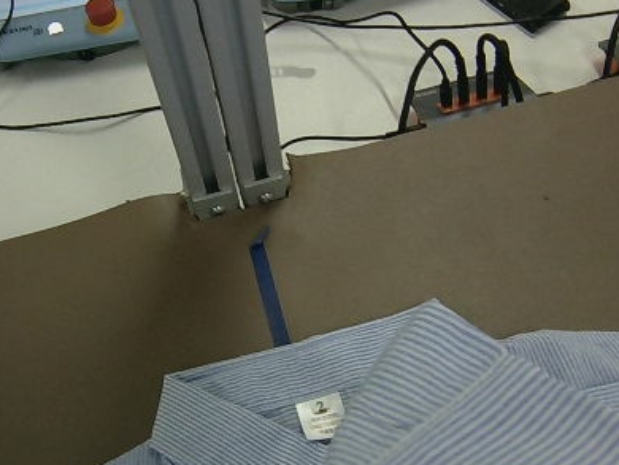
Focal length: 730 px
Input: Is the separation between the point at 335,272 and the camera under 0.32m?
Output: No
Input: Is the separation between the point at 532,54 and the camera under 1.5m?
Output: Yes
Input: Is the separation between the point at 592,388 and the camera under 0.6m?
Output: Yes
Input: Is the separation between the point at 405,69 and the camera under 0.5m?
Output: No
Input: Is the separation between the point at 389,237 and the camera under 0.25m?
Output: No
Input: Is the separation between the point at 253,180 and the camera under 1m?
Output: Yes
